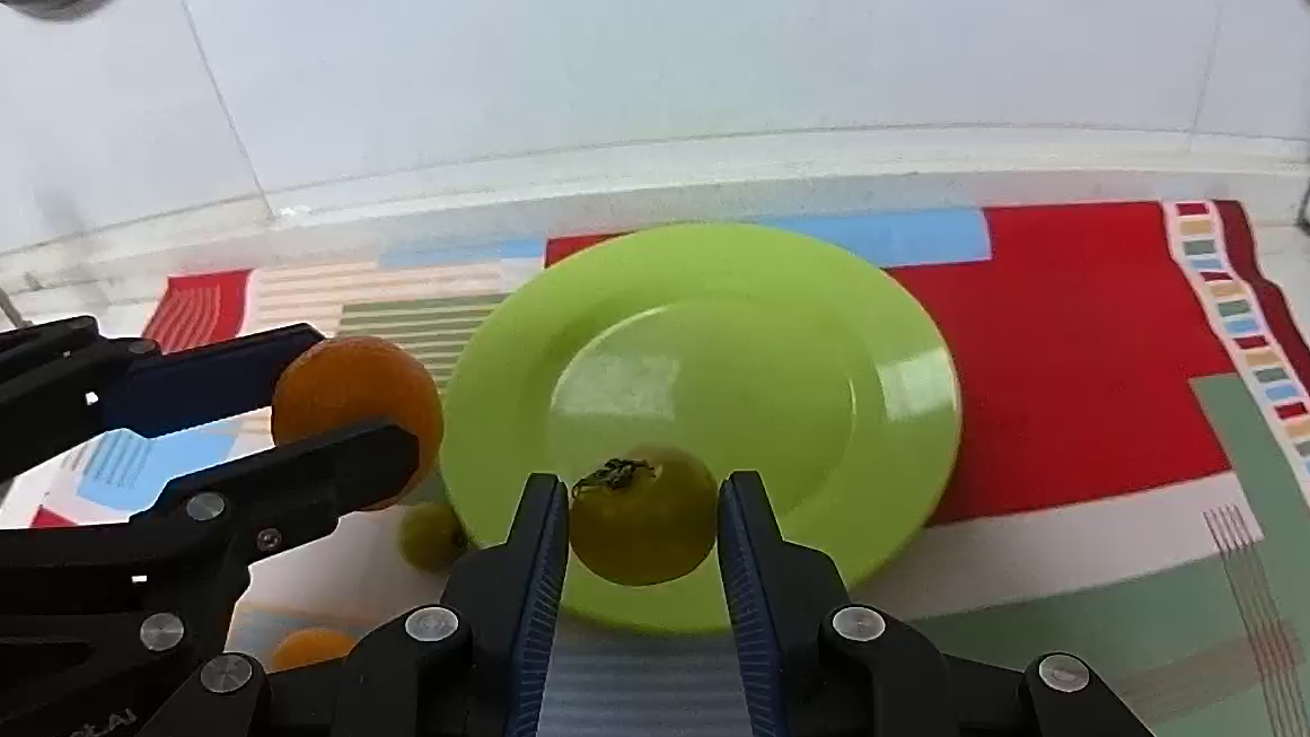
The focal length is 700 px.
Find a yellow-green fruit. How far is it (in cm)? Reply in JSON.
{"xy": [647, 518], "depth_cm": 11.9}
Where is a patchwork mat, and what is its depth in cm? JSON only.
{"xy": [1118, 388], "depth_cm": 26.8}
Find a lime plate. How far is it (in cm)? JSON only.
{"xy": [802, 343], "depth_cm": 31.1}
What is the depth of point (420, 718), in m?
0.062
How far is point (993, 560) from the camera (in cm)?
22.5
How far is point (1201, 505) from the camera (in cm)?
21.6
